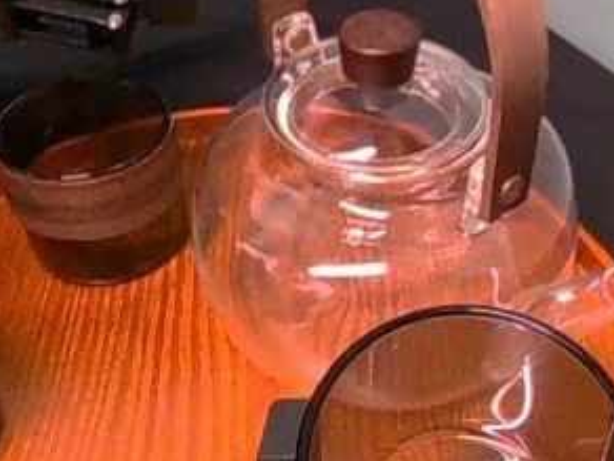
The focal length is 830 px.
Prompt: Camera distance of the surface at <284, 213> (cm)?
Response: Approx. 27.2 cm

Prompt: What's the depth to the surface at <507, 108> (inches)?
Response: Approx. 8.5 in

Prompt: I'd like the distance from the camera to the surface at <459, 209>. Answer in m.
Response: Approx. 0.255 m

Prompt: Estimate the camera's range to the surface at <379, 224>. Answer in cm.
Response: Approx. 25.8 cm

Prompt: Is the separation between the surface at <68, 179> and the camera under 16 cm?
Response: No

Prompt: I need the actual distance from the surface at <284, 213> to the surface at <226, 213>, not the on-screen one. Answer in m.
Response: Approx. 0.025 m

